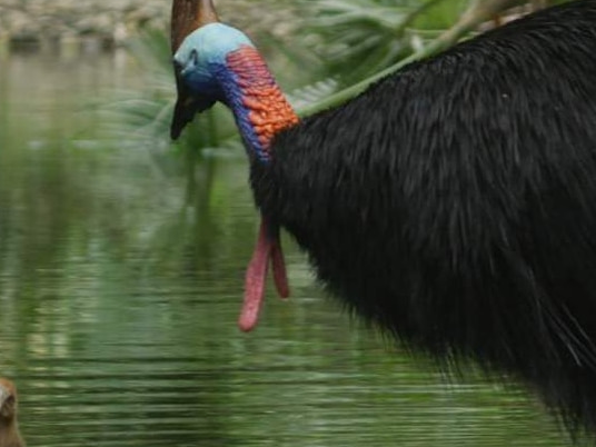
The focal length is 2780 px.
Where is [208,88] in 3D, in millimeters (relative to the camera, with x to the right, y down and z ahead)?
(-186, -280, 5779)

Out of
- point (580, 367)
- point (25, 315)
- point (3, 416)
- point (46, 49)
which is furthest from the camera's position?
point (46, 49)

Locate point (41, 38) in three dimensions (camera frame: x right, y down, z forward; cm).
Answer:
(-250, -181, 2723)

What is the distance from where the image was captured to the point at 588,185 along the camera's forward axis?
16.8 feet

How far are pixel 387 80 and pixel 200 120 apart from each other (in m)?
8.48

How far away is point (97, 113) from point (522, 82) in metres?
13.0

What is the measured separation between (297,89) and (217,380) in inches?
209

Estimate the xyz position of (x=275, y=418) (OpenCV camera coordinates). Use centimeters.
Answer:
(-6, 51, 732)

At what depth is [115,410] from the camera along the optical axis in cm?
743

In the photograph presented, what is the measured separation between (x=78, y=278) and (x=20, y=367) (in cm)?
218

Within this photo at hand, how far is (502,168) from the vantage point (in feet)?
17.0

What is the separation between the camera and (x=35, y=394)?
7.76 metres

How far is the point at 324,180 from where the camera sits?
5360 mm

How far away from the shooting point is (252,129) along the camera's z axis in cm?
557

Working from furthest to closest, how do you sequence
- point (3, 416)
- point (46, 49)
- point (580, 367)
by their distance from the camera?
1. point (46, 49)
2. point (3, 416)
3. point (580, 367)

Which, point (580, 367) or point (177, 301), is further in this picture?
point (177, 301)

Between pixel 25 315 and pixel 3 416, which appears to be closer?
pixel 3 416

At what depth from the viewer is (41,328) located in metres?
9.07

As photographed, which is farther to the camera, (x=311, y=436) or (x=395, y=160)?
(x=311, y=436)

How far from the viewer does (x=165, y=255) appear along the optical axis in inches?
443

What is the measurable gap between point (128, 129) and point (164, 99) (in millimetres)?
809

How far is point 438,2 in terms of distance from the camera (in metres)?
13.1

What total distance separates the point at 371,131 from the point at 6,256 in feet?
19.7
